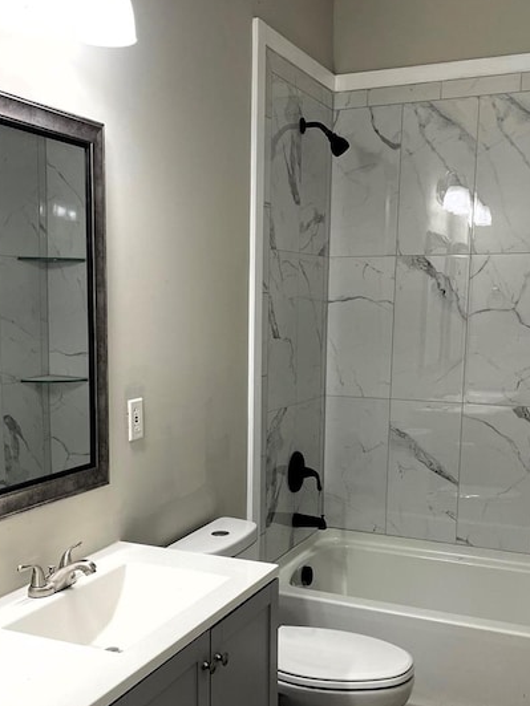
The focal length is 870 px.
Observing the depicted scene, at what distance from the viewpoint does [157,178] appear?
236cm

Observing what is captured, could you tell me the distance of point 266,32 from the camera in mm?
2945

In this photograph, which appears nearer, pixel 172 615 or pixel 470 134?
pixel 172 615

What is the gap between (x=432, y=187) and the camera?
3.48m

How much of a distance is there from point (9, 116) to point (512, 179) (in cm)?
212

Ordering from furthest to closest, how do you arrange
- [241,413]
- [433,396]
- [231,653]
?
[433,396] > [241,413] > [231,653]

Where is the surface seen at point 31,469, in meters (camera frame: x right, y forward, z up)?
(-0.52, 1.91, -0.26)

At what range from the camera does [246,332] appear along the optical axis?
9.59ft

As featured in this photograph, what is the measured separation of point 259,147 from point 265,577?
5.05ft

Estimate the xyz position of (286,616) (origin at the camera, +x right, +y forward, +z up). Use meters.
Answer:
(0.08, 3.01, -0.93)

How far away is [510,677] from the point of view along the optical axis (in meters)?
2.76

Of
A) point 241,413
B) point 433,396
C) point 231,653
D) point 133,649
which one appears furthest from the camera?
point 433,396

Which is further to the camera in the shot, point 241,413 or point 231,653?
point 241,413

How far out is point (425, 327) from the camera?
3.52 metres

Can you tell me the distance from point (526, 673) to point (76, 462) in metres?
1.64

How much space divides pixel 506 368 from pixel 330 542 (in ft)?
3.26

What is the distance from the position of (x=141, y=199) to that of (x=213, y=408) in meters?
0.73

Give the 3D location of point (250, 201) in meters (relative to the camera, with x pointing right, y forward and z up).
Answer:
(-0.05, 2.91, 0.50)

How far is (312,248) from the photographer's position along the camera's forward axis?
11.4 ft

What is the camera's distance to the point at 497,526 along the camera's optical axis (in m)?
3.44

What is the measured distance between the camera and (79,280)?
206cm

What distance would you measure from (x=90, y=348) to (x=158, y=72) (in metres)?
0.79
